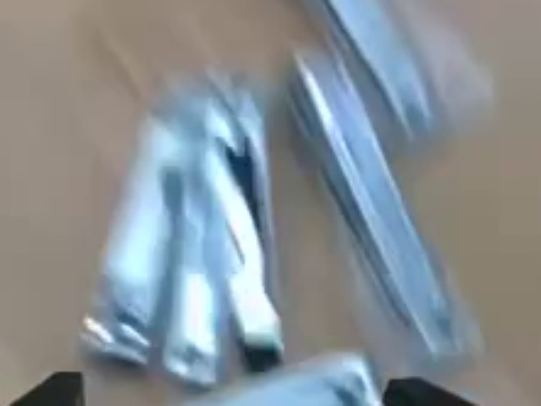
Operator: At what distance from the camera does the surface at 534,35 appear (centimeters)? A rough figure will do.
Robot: 24
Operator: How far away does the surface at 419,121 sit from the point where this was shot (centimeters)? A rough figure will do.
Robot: 22
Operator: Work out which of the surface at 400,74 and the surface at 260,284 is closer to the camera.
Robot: surface at 260,284
